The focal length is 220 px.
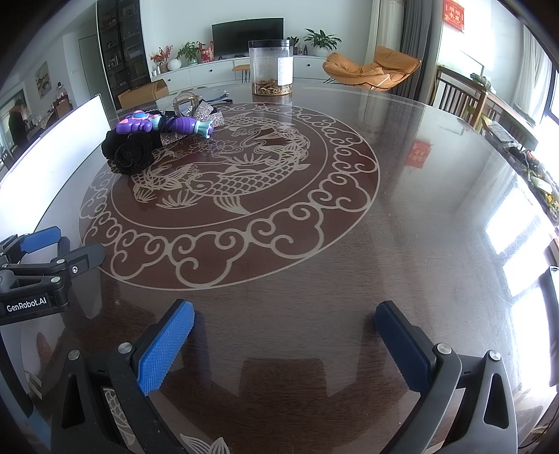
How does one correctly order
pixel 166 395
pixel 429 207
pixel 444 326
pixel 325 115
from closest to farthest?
pixel 166 395 < pixel 444 326 < pixel 429 207 < pixel 325 115

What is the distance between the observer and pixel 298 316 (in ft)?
0.377

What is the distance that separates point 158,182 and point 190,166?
0.038 metres

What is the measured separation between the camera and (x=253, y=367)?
0.098m

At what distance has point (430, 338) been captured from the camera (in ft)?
0.329

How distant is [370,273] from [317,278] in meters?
0.035

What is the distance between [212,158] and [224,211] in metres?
0.086

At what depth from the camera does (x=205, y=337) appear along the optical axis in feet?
0.349

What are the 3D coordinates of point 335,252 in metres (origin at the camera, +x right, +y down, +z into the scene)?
(0.035, 0.009, 0.140)

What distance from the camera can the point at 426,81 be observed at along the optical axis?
1.457 meters

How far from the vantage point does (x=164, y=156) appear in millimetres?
220

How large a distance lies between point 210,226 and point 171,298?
0.060m

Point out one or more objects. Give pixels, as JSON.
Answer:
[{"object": "clear jar", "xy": [271, 67]}]

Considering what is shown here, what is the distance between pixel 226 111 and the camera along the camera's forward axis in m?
0.301

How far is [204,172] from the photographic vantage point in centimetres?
19.5

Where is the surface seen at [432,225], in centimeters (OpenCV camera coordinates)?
(13.1, -1.2, 15.5)

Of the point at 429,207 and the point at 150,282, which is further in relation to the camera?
the point at 429,207
